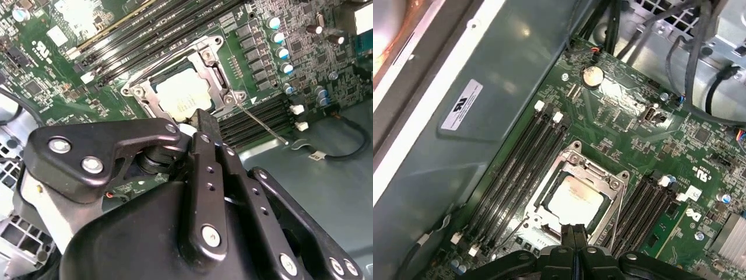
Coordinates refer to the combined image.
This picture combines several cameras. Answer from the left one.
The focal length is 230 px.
What's the distance from my viewpoint to the point at [313, 242]? Answer in millimeters. Roughly is fine. Format: JSON
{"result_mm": 87}
Looking at this photo, what's the depth of the cpu at [183, 93]? Answer in millimeters. Roughly is fine. Format: JSON
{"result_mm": 210}
Depth estimate for the point at [159, 163], please. Answer in millimeters. Roughly is fine. Format: JSON
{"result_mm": 110}
Find how much deeper the point at [250, 109] is than the point at [306, 206] in this image. Answer in millimeters. Roughly is fine. Format: JSON
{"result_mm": 46}
Along the viewing direction, how far away is the point at [288, 22]? Answer in millimeters. Roughly is fine. Format: JSON
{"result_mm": 185}
Kindly provide the distance between the point at [349, 93] and the cpu at [183, 93]. Answer in millimeters. Roughly is fine. Format: JSON
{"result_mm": 159}
How far is the point at [132, 59] from where the picture was taken? Answer in millimeters. Roughly is fine. Format: JSON
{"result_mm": 197}
From where this photo was taken, how far away is the point at [349, 93]? Answer in millimeters. Roughly is fine. Format: JSON
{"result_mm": 219}
